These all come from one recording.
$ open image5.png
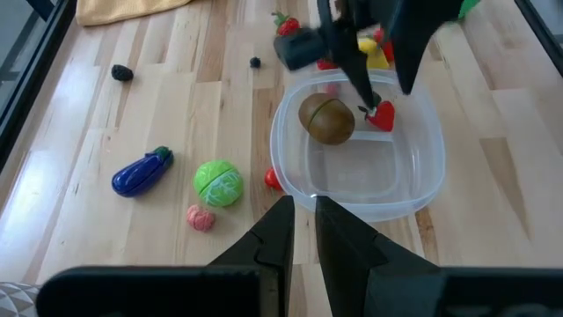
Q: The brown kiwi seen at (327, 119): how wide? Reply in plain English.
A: Side to side, the width of the brown kiwi seen at (327, 119) is about 68 millimetres.
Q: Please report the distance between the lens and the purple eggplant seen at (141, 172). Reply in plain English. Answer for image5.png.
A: By my estimate, the purple eggplant seen at (141, 172) is 314 millimetres from the camera.
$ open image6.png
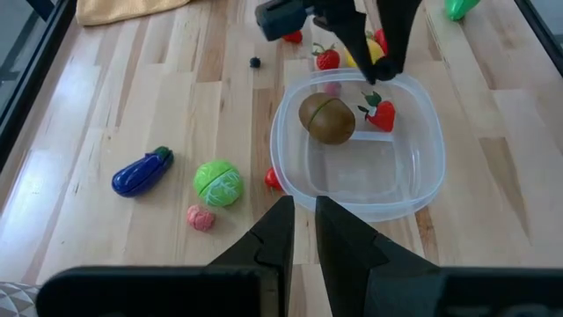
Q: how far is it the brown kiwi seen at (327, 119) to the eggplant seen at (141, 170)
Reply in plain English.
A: In the real scene, the brown kiwi seen at (327, 119) and the eggplant seen at (141, 170) are separated by 214 millimetres, point to point.
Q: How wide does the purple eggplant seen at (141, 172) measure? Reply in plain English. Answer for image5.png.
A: The real-world width of the purple eggplant seen at (141, 172) is close to 33 millimetres.
